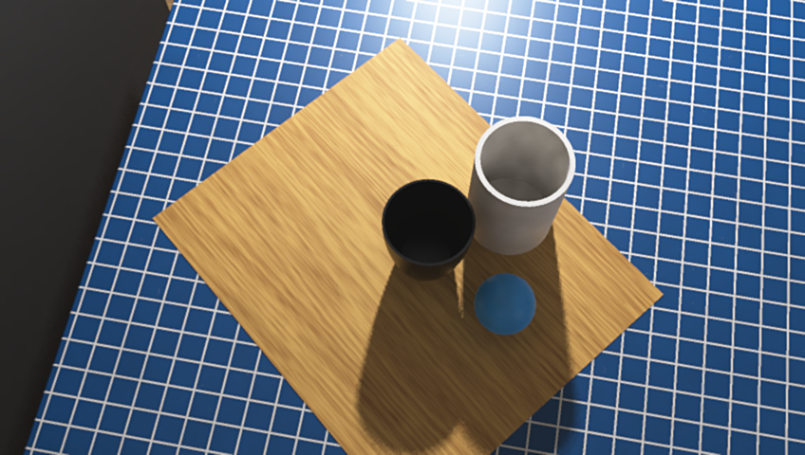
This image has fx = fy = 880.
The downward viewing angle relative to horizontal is 68°.
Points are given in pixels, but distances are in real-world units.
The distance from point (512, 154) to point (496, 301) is 15 cm.
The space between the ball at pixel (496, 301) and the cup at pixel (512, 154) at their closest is 3 cm.
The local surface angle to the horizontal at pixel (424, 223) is 73°.
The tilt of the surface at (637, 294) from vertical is 90°.
